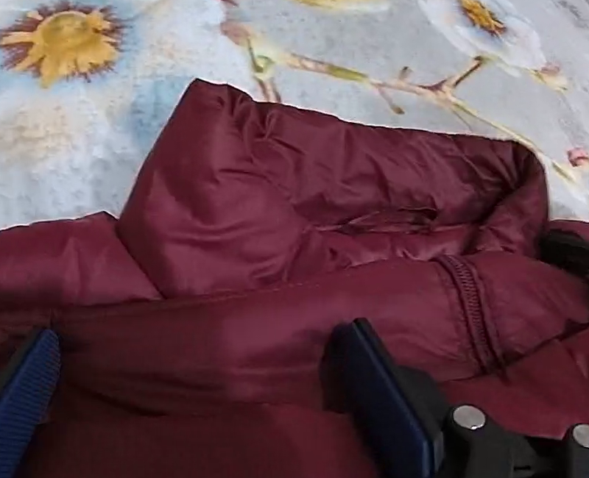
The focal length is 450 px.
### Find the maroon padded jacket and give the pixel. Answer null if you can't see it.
column 271, row 332

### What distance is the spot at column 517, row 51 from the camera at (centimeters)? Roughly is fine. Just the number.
32

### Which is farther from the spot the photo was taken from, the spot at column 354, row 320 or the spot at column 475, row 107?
spot at column 475, row 107

